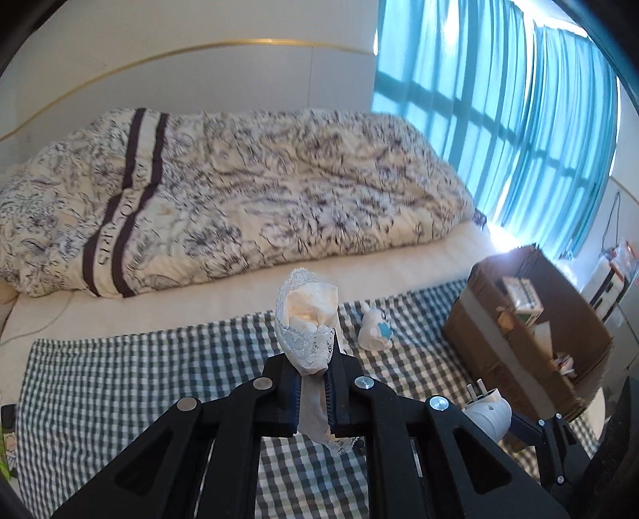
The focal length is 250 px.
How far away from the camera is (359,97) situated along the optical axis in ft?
3.217

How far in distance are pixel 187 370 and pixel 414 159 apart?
76.2 centimetres

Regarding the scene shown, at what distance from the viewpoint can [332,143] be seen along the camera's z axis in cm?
62.6

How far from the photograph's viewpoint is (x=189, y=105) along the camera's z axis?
79.9 centimetres

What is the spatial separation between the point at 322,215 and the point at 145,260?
1.198ft

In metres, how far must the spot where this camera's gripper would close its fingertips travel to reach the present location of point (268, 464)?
0.215

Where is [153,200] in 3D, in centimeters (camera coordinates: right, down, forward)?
(-39.6, -18.8, 51.6)

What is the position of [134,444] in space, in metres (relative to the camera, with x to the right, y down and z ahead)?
(-0.047, 0.046, 0.041)

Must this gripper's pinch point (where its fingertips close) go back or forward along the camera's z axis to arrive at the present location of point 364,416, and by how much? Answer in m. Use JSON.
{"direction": "back", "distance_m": 0.066}

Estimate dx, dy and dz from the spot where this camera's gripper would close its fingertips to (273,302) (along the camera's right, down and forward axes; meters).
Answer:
(-0.062, 0.015, 0.290)

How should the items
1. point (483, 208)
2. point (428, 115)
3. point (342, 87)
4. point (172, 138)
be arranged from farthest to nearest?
point (483, 208)
point (428, 115)
point (342, 87)
point (172, 138)

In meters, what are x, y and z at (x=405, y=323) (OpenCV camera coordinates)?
(0.161, 0.083, 0.385)

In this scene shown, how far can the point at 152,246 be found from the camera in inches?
16.41

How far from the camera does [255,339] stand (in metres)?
0.358

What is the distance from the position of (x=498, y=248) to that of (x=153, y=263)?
2.866ft

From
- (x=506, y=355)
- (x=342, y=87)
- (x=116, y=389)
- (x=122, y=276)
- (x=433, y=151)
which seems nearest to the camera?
(x=506, y=355)

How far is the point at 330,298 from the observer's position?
0.129 metres

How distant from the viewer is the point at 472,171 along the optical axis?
1568mm

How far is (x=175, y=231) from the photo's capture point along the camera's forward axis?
0.449 m

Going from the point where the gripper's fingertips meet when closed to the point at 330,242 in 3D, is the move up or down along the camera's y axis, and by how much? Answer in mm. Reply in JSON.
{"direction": "up", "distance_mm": 97}

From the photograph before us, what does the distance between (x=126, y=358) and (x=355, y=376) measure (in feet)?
1.293

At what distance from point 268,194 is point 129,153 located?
456mm

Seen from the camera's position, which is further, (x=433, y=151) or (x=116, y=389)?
(x=433, y=151)

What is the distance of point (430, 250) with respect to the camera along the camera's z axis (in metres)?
0.543

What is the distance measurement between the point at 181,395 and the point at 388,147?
2.533 ft

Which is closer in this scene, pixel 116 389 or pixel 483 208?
pixel 116 389

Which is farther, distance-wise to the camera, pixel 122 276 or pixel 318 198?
pixel 318 198
